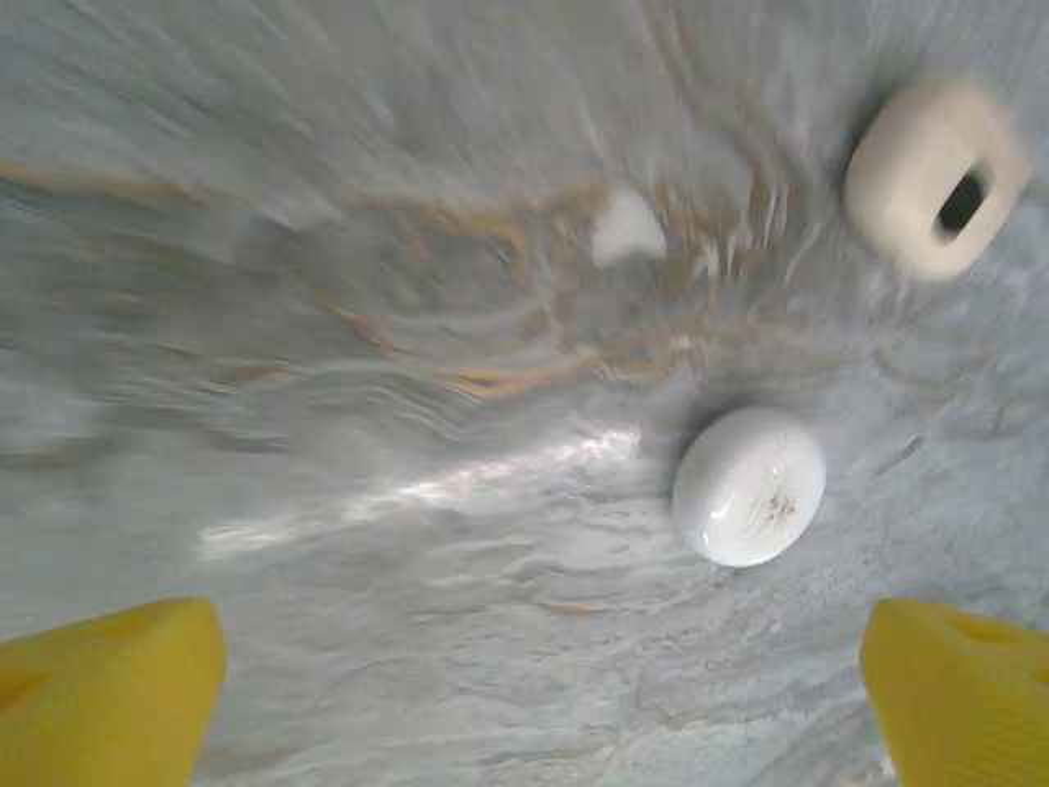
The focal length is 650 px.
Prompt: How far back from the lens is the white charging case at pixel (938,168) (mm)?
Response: Maybe 165 millimeters.

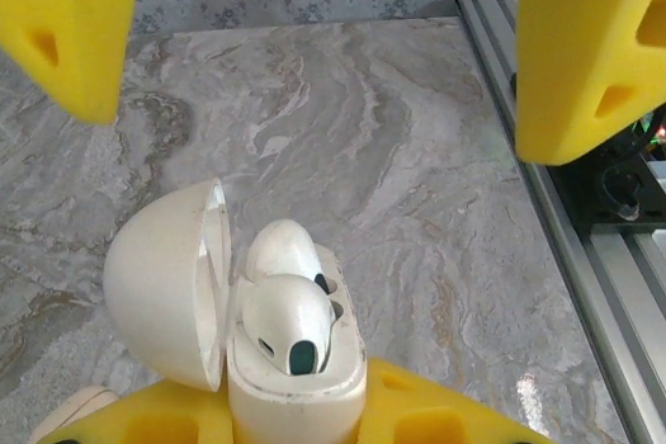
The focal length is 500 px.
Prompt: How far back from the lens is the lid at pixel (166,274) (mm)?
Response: Maybe 65 millimeters.

